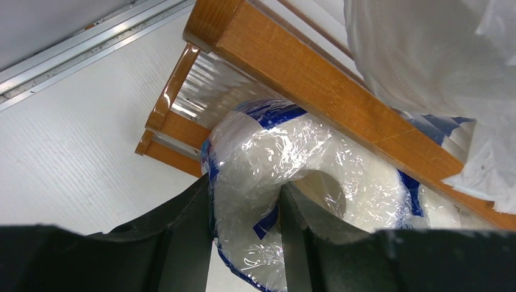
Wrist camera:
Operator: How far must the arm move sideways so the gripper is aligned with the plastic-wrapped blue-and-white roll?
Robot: About 1.2 centimetres to the right.
